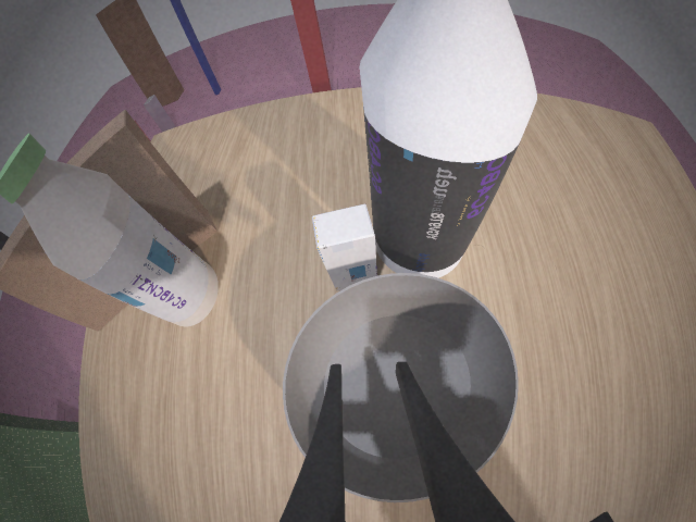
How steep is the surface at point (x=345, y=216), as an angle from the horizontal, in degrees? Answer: 0
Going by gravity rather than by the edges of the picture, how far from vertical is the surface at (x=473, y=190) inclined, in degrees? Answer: 0
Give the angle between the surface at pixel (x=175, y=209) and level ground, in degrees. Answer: 90
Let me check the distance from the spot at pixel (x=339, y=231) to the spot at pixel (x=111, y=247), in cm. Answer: 11.6
